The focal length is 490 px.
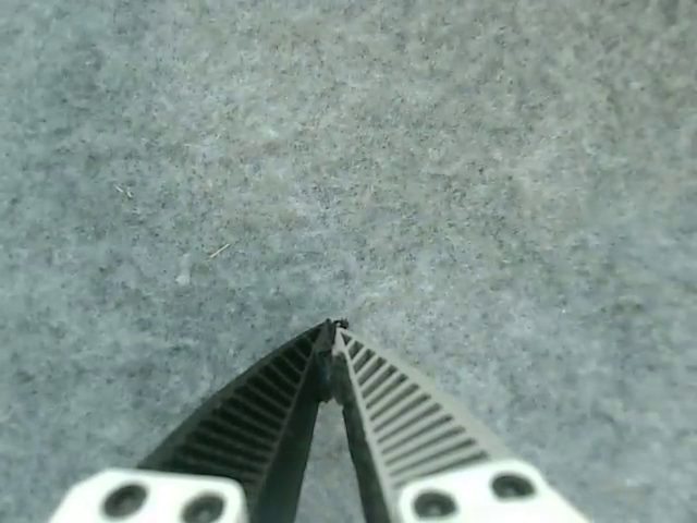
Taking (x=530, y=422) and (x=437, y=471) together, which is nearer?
(x=437, y=471)

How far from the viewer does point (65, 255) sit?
14.7 centimetres

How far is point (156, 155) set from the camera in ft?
0.48

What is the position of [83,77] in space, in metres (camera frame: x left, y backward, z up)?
(0.082, -0.153, 0.057)

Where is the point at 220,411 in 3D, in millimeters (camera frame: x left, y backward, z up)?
(25, -96, -29)

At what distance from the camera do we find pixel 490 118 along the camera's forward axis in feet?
0.45

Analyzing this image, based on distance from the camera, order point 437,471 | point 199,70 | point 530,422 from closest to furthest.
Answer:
point 437,471 < point 530,422 < point 199,70

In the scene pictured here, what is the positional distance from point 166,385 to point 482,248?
0.10m

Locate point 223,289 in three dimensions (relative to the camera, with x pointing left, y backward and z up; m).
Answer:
(0.036, -0.141, -0.008)

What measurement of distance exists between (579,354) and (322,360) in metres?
0.07

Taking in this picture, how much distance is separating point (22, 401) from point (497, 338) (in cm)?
13.7

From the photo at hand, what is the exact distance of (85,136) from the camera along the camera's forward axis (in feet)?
0.49

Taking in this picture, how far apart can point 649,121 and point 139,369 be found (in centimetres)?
15.7

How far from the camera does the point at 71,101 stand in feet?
0.50

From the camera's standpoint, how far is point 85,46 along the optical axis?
0.15 m

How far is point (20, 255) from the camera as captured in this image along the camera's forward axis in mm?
149

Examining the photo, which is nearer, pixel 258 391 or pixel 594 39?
pixel 258 391

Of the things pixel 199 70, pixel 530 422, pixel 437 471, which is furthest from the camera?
pixel 199 70

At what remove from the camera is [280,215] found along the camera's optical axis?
14.2 centimetres

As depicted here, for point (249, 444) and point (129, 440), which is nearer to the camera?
point (249, 444)

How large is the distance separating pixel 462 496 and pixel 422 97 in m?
0.11

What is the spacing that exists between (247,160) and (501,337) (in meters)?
0.09

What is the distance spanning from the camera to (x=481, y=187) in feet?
0.45
